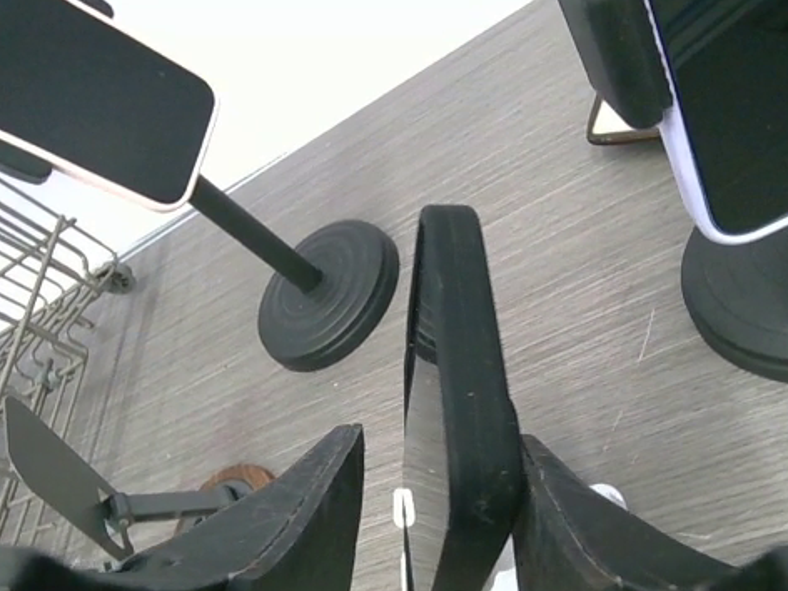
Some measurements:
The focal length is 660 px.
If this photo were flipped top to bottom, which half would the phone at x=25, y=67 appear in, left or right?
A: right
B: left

B

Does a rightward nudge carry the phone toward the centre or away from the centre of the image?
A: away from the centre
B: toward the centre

B

